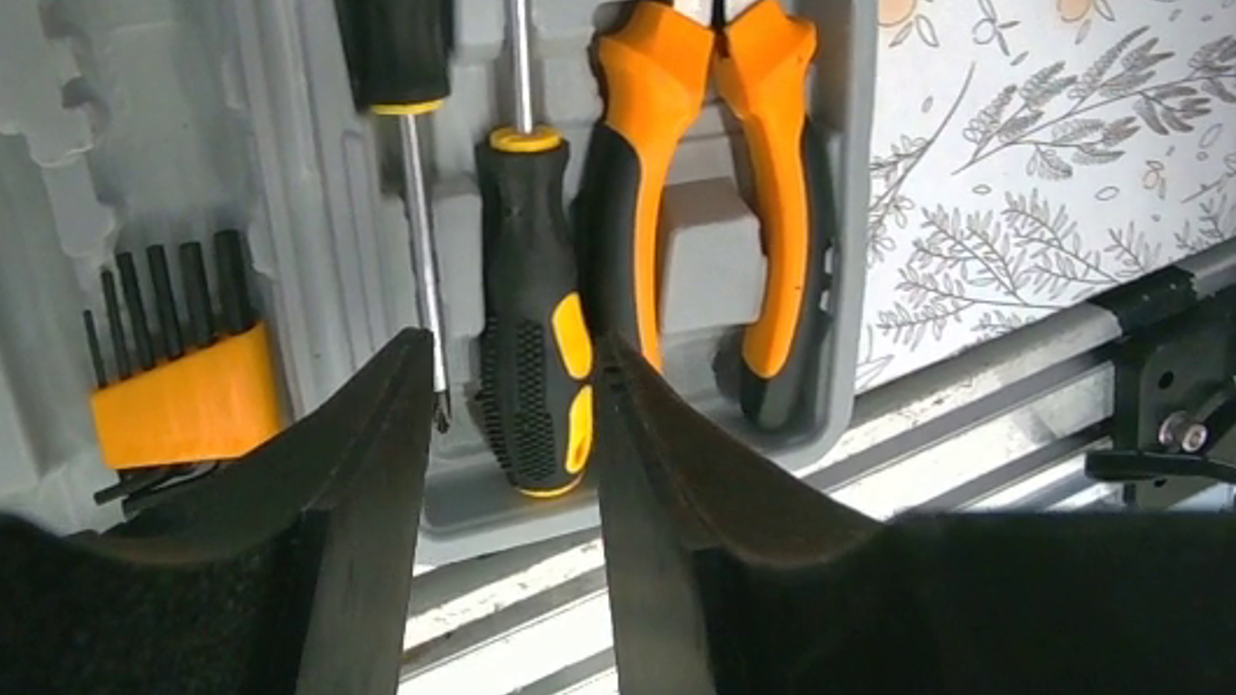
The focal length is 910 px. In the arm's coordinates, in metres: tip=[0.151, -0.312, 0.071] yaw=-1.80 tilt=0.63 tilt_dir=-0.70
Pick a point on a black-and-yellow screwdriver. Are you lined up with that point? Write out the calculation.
Black-and-yellow screwdriver: at (537, 344)
Spot straight below the gripper: (442, 259)
Offset right in the image ≈ 0.019 m
Offset up in the image ≈ -0.018 m
Image right, in the arm's axes = (cos(yaw), sin(yaw)) = (cos(-1.80), sin(-1.80)) = (-0.227, -0.974)
Image up, in the arm's axes = (-sin(yaw), cos(yaw)) = (0.974, -0.227)
Move = offset right × image right + offset up × image up = 0.019 × (-0.227, -0.974) + (-0.018) × (0.974, -0.227) = (-0.022, -0.014) m
Goal = tip + move = (0.151, -0.312) + (-0.022, -0.014) = (0.129, -0.326) m
Distance to move = √((-0.022)² + (-0.014)²) = 0.026 m
Lined up (within 0.02 m)? 0.026 ≥ 0.02, so no
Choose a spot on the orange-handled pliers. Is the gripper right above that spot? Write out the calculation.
Orange-handled pliers: at (724, 26)
Spot straight below the gripper: (442, 259)
Offset right in the image ≈ 0.060 m
Offset up in the image ≈ 0.047 m
Image right, in the arm's axes = (cos(yaw), sin(yaw)) = (cos(-1.80), sin(-1.80)) = (-0.227, -0.974)
Image up, in the arm's axes = (-sin(yaw), cos(yaw)) = (0.974, -0.227)
Move = offset right × image right + offset up × image up = 0.060 × (-0.227, -0.974) + 0.047 × (0.974, -0.227) = (0.032, -0.069) m
Goal = tip + move = (0.151, -0.312) + (0.032, -0.069) = (0.183, -0.381) m
Distance to move = √(0.032² + (-0.069)²) = 0.076 m
Lined up (within 0.02 m)? 0.076 ≥ 0.02, so no
